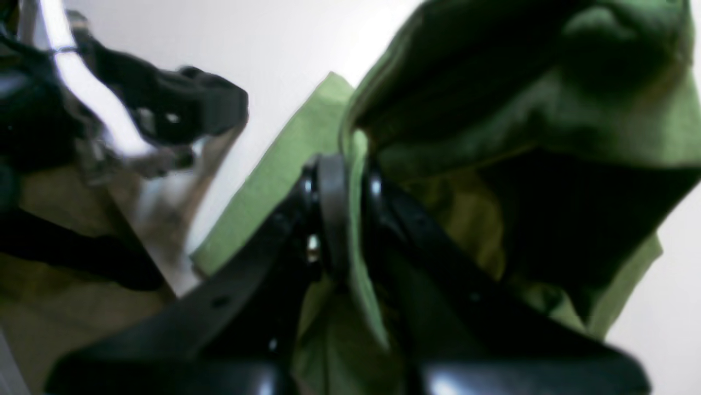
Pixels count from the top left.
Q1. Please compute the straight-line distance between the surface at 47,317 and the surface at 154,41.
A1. They're about 125.2 cm apart.

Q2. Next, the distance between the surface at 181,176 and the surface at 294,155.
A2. Around 8.7 cm, point to point.

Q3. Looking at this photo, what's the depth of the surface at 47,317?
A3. It's about 98.3 cm away.

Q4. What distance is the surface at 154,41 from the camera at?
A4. It's about 23.5 cm away.

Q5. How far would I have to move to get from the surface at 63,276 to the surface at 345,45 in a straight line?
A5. About 129.7 cm.

